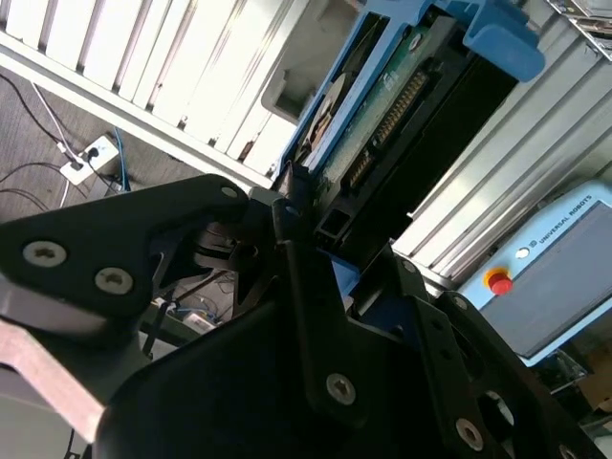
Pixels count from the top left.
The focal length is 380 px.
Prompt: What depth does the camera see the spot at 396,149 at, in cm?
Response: 10.6 centimeters.

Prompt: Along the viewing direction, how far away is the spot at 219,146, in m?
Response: 0.465 meters.

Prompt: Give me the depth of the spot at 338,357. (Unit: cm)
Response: 7.1 centimeters.

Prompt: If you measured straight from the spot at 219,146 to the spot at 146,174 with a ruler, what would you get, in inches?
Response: 40.9 inches.

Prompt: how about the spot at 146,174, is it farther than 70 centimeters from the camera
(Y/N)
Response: Y.

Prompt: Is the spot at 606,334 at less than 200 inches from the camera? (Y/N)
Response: Y.

